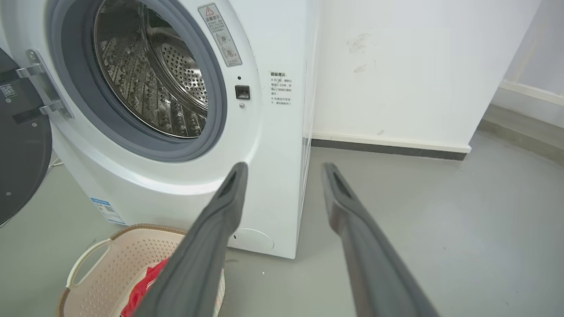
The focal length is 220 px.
From the camera's viewpoint, the closer of the point at column 275, row 178 and the point at column 502, row 262 is the point at column 275, row 178.
The point at column 390, row 15 is at a depth of twenty-eight inches.
Measured in 3D, the distance from the point at column 378, row 142 to the point at column 275, row 178 is twenty-eight inches.
The point at column 506, row 210 appears at a camera distance of twenty-eight inches.
The depth of the point at column 219, row 62 is thirteen inches.
A string stretched from the point at column 502, row 262 to the point at column 52, row 47 would measure forty-six inches.
The point at column 378, row 142 lies at roughly thirty-eight inches from the camera.
